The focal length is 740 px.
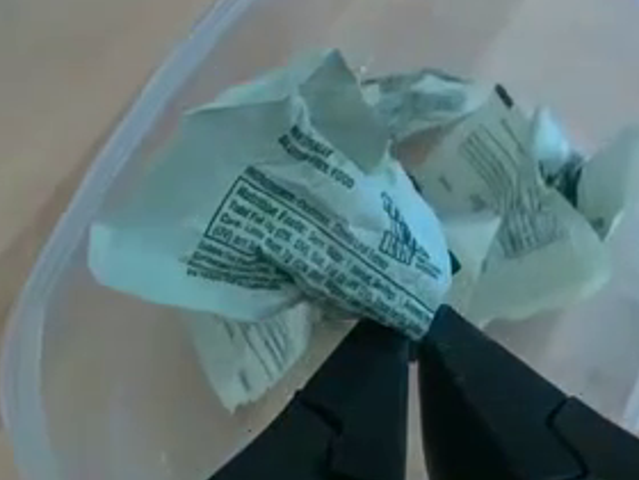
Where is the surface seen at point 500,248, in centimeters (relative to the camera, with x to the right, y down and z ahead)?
(3.5, 0.1, 14.3)

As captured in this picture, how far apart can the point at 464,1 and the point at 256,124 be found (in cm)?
12.2

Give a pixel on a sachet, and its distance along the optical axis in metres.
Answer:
(295, 227), 0.107 metres

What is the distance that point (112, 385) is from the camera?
0.16 meters

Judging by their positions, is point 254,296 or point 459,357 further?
point 254,296

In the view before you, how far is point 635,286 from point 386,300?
89 millimetres

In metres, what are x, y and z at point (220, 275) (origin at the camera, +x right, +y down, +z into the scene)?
(-0.014, 0.005, 0.110)

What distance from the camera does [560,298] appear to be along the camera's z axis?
0.14 meters

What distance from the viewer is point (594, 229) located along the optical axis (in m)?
0.14

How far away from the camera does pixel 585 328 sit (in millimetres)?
161

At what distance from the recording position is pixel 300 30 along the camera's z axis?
0.676 feet

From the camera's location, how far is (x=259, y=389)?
148 millimetres

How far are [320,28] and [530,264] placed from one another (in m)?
0.10

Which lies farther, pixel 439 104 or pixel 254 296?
pixel 439 104

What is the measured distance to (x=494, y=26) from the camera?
0.20 m

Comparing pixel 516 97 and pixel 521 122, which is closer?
pixel 521 122

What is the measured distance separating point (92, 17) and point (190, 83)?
3.9 cm

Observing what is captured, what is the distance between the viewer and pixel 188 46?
197 mm
